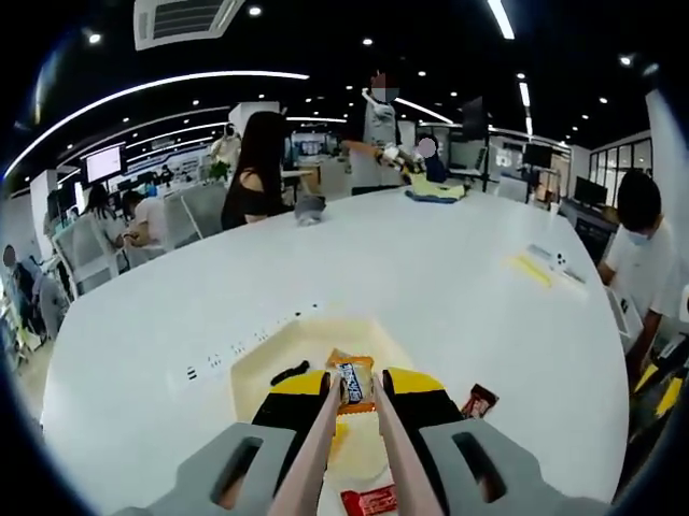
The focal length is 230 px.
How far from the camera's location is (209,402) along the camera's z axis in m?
0.201

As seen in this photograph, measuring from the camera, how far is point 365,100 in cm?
118.5

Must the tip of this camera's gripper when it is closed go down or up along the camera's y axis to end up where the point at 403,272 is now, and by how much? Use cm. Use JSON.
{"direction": "up", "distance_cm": 3.4}

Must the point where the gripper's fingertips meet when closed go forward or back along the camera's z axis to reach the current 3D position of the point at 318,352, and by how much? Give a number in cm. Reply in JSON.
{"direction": "forward", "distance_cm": 15.3}

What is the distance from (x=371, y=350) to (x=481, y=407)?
155 mm

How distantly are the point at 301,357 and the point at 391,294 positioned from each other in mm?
201

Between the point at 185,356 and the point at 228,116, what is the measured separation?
6222mm

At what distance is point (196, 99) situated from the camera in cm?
302.0

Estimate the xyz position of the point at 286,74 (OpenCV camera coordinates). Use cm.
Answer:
(-110.2, -327.2, 279.1)

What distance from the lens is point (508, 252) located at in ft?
1.796

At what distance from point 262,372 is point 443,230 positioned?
0.654 metres

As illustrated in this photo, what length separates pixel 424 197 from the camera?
1.079m

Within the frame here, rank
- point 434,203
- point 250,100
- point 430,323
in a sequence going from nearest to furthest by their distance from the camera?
1. point 430,323
2. point 434,203
3. point 250,100

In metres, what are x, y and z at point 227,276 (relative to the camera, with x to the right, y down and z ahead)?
(-0.281, 0.027, 0.467)

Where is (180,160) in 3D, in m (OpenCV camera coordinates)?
(-4.051, -2.473, 3.868)

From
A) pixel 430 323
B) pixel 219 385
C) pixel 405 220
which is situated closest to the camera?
pixel 219 385

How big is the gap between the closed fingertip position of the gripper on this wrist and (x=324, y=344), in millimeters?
174

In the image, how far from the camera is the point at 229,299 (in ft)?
1.287

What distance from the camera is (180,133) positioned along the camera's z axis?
3687 mm

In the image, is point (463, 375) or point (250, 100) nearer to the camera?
point (463, 375)

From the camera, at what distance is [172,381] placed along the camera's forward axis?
8.42 inches

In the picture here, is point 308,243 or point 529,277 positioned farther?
point 308,243

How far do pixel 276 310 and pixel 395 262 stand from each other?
0.280 meters

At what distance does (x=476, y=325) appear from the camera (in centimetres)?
31.6

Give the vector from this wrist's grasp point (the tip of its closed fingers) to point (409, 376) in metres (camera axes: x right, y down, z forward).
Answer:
(0.028, -0.002, -0.036)

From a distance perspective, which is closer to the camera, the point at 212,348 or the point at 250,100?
the point at 212,348

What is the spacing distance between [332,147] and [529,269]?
5291 mm
